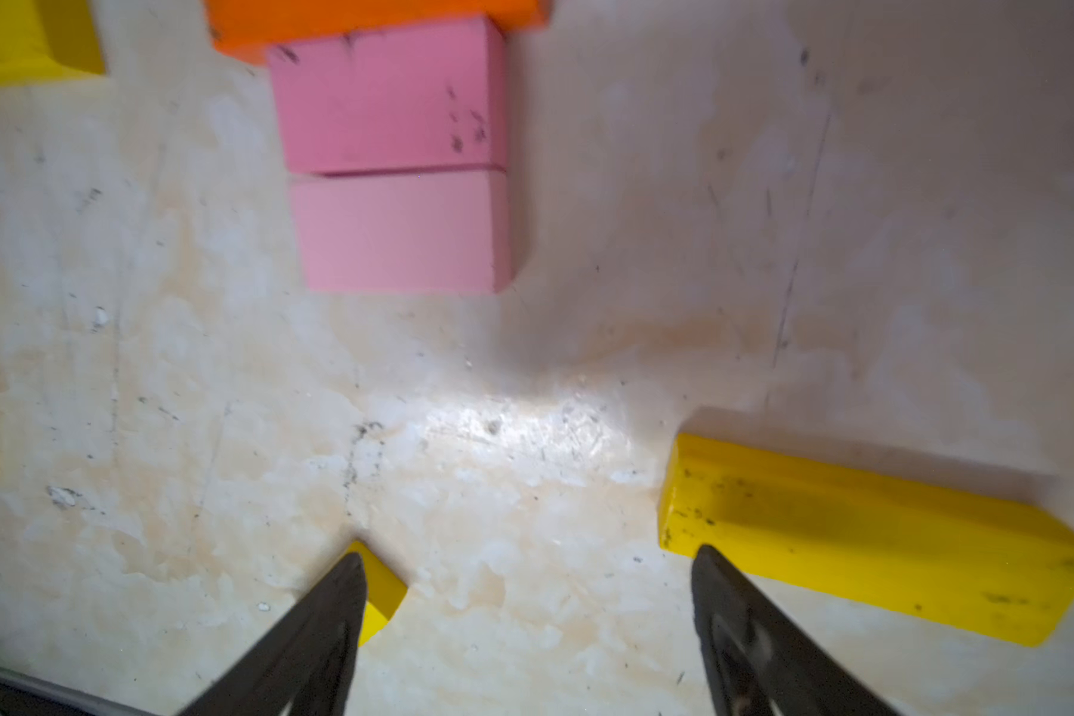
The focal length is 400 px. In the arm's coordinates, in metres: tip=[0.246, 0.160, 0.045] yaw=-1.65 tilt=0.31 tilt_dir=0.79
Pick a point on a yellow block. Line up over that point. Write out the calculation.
Yellow block: pixel (963, 560)
Going straight down, the gripper lands at: (555, 480)
Error right in the picture ≈ 0.104 m
Error up in the picture ≈ 0.002 m
Picture right, in the arm's axes = (cos(yaw), sin(yaw)) = (cos(-1.65), sin(-1.65)) = (-0.079, -0.997)
Picture up, in the arm's axes = (-sin(yaw), cos(yaw)) = (0.997, -0.079)
Move = error right × picture right + error up × picture up = 0.104 × (-0.079, -0.997) + 0.002 × (0.997, -0.079) = (-0.006, -0.104) m
New position = tip + move = (0.246, 0.160) + (-0.006, -0.104) = (0.240, 0.056) m
Distance to move = √((-0.006)² + (-0.104)²) = 0.104 m
Lined up before moving (within 0.02 m)? 0.104 ≥ 0.02, so no
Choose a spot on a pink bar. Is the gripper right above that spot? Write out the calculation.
Pink bar: pixel (386, 100)
Going straight down, the gripper lands at: (555, 480)
Error right in the picture ≈ -0.042 m
Error up in the picture ≈ 0.104 m
Picture right, in the arm's axes = (cos(yaw), sin(yaw)) = (cos(-1.65), sin(-1.65)) = (-0.079, -0.997)
Picture up, in the arm's axes = (-sin(yaw), cos(yaw)) = (0.997, -0.079)
Move = error right × picture right + error up × picture up = -0.042 × (-0.079, -0.997) + 0.104 × (0.997, -0.079) = (0.107, 0.034) m
New position = tip + move = (0.246, 0.160) + (0.107, 0.034) = (0.353, 0.194) m
Distance to move = √(0.107² + 0.034²) = 0.112 m
Lined up (within 0.02 m)? 0.112 ≥ 0.02, so no
